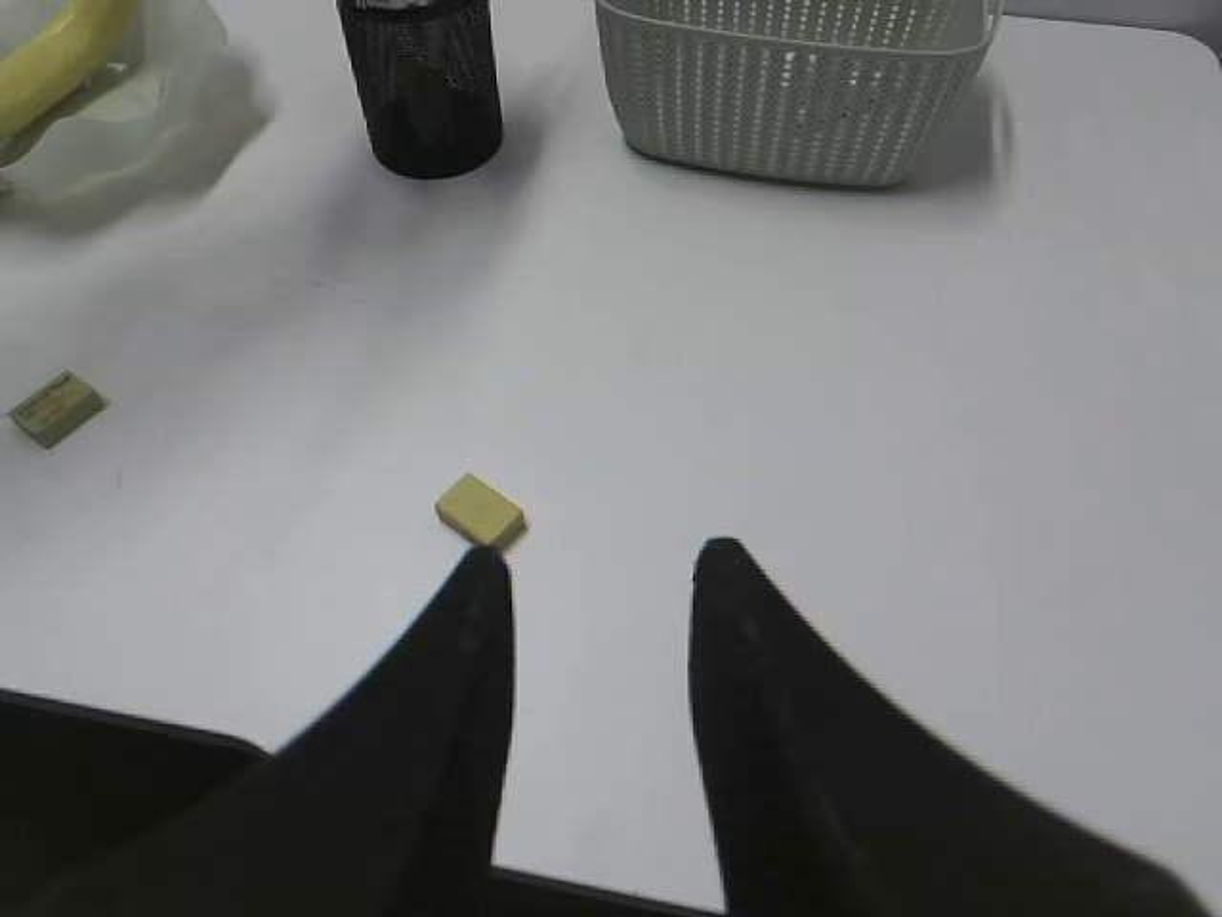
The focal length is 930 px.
| the yellow eraser at (472, 507) longest dimension (millimetres) | 34 |
| the yellow eraser at (472, 507) width (millimetres) | 22 |
| the yellow eraser at (472, 507) camera distance (millimetres) | 383 |
| estimated 3D distance, the basket at (791, 90) to the yellow eraser at (472, 507) (millimetres) | 264 |
| the basket at (791, 90) range from camera (millimetres) | 471 |
